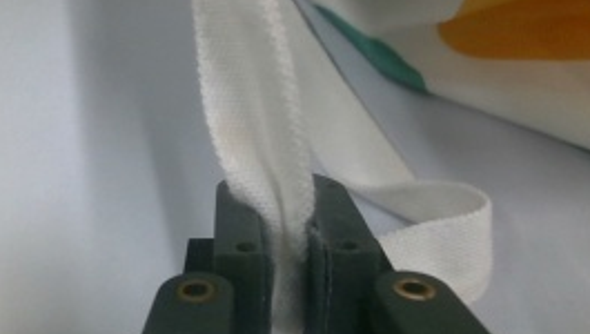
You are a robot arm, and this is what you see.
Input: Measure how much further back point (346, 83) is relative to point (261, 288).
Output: About 11.1cm further away.
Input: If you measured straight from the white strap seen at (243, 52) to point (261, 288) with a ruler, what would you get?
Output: It comes to 4.3cm.
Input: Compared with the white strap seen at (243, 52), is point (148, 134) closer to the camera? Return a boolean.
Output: false
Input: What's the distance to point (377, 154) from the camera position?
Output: Roughly 17.1cm.
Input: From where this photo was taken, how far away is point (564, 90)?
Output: Maybe 17.8cm.
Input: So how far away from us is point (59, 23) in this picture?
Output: I'd estimate 21.2cm.
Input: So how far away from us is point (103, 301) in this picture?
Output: It's roughly 14.4cm from the lens.
